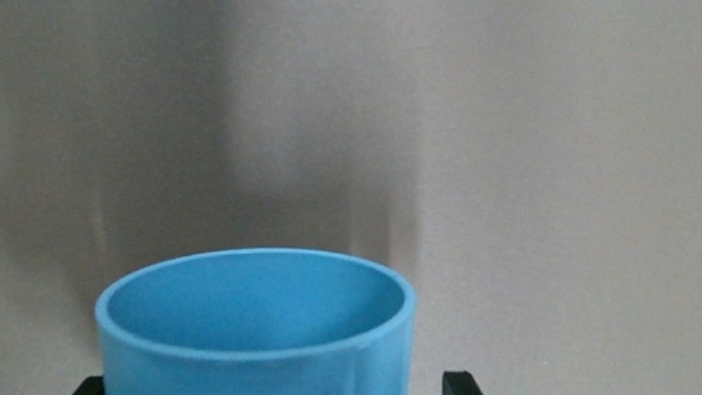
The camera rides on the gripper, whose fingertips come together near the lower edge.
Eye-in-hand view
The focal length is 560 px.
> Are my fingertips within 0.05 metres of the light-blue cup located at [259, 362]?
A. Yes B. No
B. No
